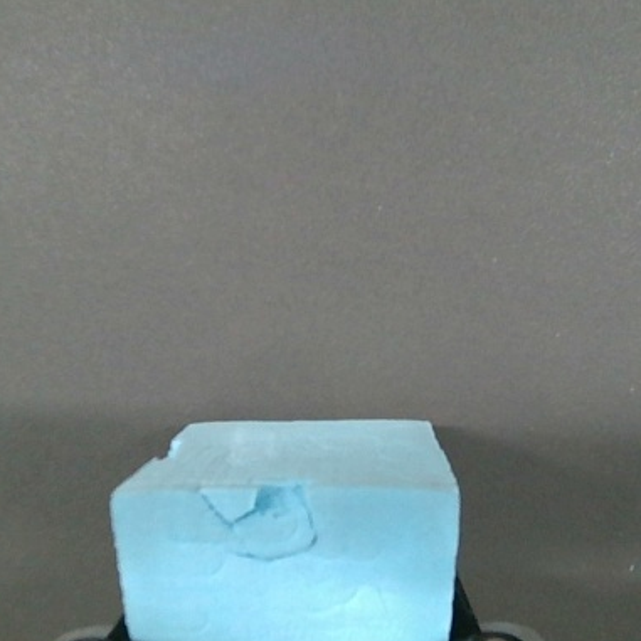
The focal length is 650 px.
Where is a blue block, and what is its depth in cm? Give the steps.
Pixel: (286, 549)
Edge pixels: (123, 593), (451, 593)
Apparent size = 451 - 123 = 328 px
Actual size ≈ 5.9 cm
Distance = focal length · actual size / apparent size = 650 · 5.9 / 328 = 11.7 cm
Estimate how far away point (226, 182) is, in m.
0.178
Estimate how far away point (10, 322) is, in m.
0.185
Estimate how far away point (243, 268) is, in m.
0.180
